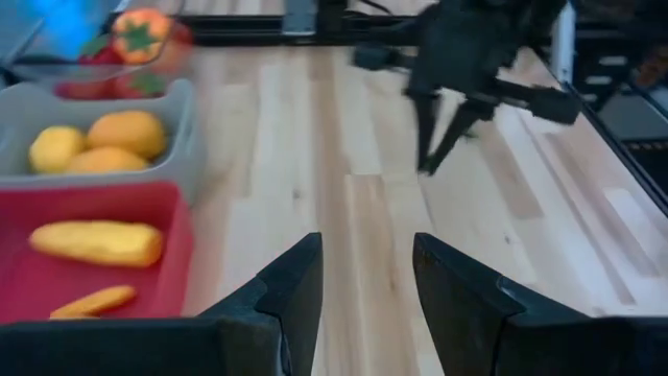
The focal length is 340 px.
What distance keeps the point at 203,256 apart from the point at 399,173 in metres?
0.236

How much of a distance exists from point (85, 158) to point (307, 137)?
239 mm

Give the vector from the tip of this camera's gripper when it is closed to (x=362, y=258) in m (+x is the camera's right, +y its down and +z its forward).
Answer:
(0.015, 0.047, 0.227)

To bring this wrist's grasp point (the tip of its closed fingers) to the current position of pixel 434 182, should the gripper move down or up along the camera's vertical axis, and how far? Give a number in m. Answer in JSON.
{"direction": "up", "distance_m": 0.030}

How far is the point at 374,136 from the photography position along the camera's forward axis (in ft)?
1.463

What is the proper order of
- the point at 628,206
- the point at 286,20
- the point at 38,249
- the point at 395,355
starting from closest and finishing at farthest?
the point at 395,355 < the point at 38,249 < the point at 628,206 < the point at 286,20

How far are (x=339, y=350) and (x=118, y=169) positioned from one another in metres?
0.270

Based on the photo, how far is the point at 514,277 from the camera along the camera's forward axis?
330 millimetres

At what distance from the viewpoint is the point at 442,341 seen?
8.4cm

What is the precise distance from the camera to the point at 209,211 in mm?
363

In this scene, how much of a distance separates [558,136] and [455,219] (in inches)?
8.83

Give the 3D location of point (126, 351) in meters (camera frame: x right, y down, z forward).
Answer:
(-0.023, 0.017, 0.036)

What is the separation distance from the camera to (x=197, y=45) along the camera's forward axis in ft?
1.851

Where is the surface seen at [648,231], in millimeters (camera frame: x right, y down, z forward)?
(344, 44, 370)

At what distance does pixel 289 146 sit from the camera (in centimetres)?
42.7

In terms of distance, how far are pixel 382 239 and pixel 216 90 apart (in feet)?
1.082

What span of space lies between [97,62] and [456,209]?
47.7 cm

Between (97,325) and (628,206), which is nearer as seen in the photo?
(97,325)

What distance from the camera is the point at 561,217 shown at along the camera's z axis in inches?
14.85

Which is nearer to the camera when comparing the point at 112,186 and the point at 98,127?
the point at 112,186

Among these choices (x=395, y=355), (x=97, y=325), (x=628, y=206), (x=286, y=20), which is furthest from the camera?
(x=286, y=20)

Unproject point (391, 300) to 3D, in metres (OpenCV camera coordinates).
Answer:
(0.050, 0.100, 0.312)

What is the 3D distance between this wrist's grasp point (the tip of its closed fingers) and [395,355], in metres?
0.213

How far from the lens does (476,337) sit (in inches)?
2.64

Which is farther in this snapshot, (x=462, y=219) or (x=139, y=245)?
(x=462, y=219)

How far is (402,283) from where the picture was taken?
0.322 metres

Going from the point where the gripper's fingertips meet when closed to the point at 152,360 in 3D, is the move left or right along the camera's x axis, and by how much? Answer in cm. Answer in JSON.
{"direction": "left", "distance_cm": 3.0}
